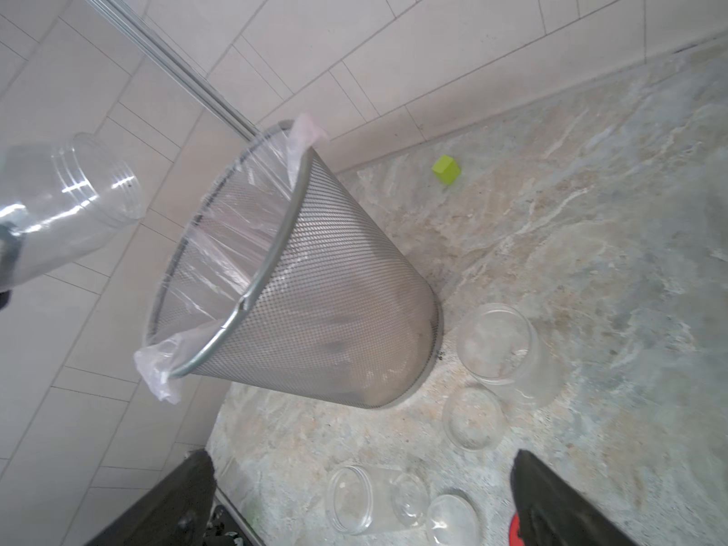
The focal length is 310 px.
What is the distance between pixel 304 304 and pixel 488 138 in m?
0.443

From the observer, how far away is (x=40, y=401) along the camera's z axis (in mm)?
549

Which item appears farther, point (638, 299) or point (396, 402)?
point (396, 402)

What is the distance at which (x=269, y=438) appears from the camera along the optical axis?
55.7cm

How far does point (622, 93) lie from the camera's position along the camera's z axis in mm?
411

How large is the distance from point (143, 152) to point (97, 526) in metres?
0.742

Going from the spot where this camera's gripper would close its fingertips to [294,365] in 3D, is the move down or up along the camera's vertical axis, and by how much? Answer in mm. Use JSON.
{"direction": "down", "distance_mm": 24}

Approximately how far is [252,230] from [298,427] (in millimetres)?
324

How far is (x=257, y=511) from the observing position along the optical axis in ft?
1.634

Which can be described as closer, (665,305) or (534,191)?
(665,305)

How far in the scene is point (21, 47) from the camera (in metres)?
0.544

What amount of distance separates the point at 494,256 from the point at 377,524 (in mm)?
355

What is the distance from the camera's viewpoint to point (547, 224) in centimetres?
39.7

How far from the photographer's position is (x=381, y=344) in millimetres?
329

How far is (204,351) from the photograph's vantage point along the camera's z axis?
214 millimetres

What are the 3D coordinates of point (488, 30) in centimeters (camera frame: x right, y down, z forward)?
(17.4, -31.4, 44.9)

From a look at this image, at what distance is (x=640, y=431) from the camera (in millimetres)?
263

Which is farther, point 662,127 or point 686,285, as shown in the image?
point 662,127

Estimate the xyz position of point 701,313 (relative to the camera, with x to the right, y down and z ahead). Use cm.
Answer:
(29.5, 3.4, 27.3)

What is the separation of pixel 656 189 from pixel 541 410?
0.825ft

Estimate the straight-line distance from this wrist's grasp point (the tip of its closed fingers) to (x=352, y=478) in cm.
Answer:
38.7

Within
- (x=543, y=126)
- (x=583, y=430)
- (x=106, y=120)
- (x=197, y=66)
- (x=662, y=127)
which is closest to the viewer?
(x=583, y=430)

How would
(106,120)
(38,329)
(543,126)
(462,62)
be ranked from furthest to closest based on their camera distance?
(106,120) → (38,329) → (462,62) → (543,126)

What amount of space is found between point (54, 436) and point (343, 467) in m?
0.584

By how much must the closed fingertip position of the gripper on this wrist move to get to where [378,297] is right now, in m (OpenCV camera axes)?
(0.015, -0.031, 0.218)

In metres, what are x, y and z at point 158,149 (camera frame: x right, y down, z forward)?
(-0.461, -0.257, 0.688)

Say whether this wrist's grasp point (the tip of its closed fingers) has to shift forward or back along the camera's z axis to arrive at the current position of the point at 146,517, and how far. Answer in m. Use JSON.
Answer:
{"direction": "back", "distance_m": 0.031}
